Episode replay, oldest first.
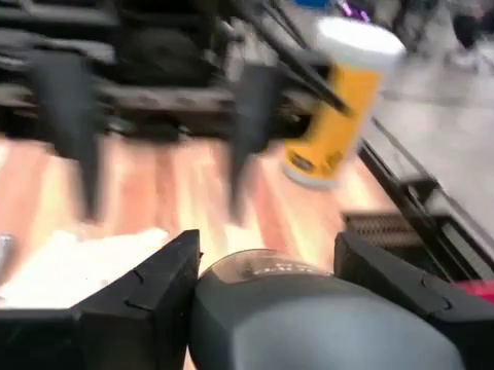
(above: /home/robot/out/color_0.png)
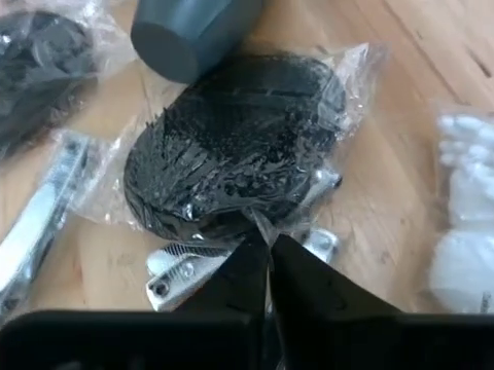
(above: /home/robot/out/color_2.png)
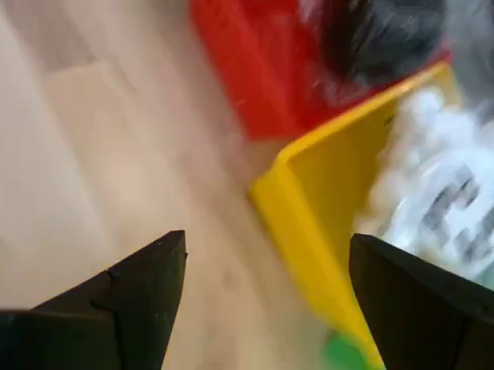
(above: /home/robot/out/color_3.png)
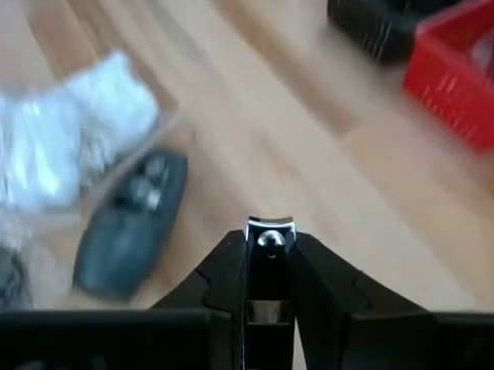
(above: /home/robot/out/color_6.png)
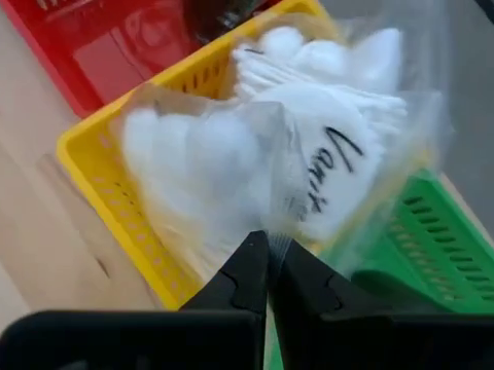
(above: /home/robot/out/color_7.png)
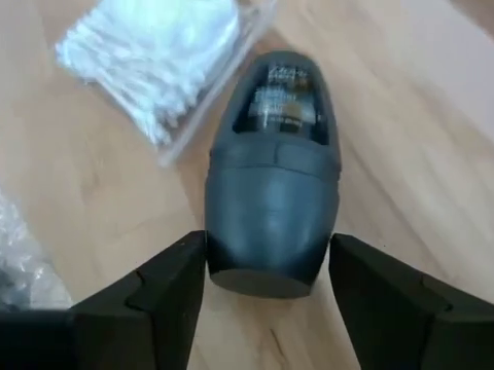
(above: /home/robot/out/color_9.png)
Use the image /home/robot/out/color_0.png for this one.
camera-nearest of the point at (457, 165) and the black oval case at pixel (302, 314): The black oval case at pixel (302, 314).
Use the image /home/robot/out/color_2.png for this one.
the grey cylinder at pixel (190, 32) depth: 119 mm.
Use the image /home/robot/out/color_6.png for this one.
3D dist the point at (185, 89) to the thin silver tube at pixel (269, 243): 226 mm.
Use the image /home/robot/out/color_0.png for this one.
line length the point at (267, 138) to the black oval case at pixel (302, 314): 139 mm.
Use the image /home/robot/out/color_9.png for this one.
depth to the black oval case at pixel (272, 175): 99 mm.
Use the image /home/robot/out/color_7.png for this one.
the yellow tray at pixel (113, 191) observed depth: 157 mm.
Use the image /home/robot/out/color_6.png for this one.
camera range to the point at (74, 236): 218 mm.
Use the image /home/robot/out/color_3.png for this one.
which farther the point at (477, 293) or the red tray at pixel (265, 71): The red tray at pixel (265, 71).
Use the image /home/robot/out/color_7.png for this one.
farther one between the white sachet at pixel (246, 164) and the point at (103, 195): The point at (103, 195).
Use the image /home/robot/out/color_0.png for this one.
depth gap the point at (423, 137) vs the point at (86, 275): 2518 mm.
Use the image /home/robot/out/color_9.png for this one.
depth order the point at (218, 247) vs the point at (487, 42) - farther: The point at (487, 42).
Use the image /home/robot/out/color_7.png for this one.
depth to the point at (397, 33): 158 mm.
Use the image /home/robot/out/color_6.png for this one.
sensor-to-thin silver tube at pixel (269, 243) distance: 98 mm.
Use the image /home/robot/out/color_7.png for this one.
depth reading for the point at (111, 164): 164 mm.
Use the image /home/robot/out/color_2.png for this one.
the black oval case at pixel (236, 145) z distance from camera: 121 mm.
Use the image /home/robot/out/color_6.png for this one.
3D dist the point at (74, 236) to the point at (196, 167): 96 mm.
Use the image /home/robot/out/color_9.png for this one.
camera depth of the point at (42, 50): 195 mm.
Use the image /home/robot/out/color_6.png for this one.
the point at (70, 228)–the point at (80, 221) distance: 7 mm.
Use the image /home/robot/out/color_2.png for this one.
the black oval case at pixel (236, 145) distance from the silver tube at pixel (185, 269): 49 mm.
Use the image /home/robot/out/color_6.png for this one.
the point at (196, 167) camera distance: 253 mm.
